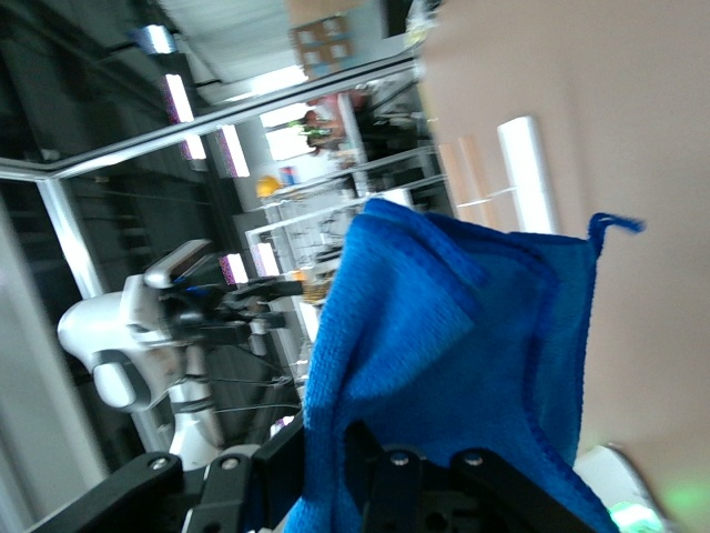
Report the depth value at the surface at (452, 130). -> 104 cm.
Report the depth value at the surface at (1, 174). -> 107 cm.
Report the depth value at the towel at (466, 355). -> 14 cm.
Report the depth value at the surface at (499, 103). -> 74 cm.
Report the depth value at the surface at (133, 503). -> 10 cm.
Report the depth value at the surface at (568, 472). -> 13 cm.
